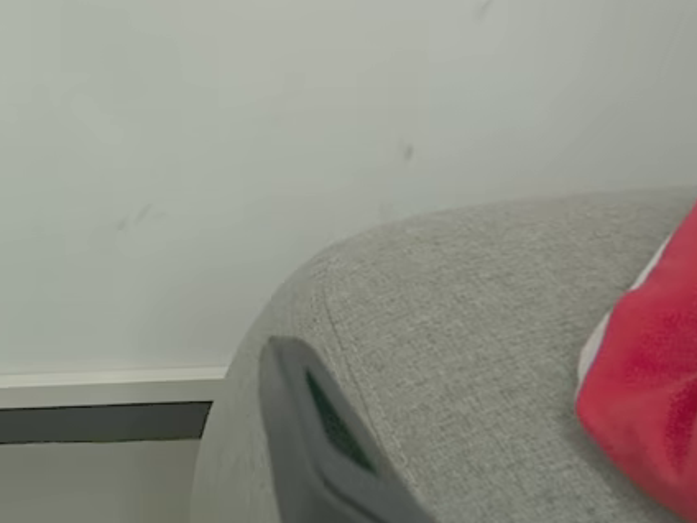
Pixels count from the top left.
* **pixel (502, 240) depth (from camera):** 29.7 cm.
* **pixel (104, 102) depth estimate:** 46.7 cm.
* **pixel (186, 313) z-depth:** 57.9 cm.
* **pixel (505, 50) camera distance:** 53.4 cm.
